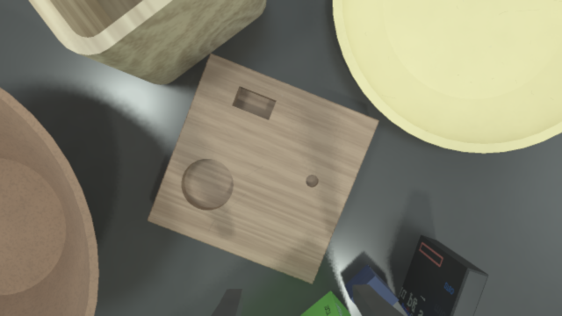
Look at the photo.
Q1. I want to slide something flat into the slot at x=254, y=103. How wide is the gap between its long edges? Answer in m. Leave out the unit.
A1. 0.010

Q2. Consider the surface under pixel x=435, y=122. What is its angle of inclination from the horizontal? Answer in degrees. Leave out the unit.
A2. 27

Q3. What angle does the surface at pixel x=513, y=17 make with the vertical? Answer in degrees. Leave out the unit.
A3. 90

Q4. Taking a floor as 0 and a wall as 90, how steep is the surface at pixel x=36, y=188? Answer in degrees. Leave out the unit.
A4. 0

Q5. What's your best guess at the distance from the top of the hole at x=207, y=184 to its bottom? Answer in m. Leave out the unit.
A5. 0.007

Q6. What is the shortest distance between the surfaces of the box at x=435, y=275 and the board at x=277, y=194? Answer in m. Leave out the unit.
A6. 0.049

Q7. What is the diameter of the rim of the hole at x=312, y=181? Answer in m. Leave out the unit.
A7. 0.006

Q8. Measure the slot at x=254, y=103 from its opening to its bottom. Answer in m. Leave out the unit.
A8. 0.011

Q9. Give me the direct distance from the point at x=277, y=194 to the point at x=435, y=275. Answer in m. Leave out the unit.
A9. 0.085

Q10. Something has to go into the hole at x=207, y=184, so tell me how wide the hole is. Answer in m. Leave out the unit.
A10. 0.026

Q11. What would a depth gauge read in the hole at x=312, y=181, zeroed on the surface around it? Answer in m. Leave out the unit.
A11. 0.004

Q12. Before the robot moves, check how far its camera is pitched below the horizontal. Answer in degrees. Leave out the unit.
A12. 86

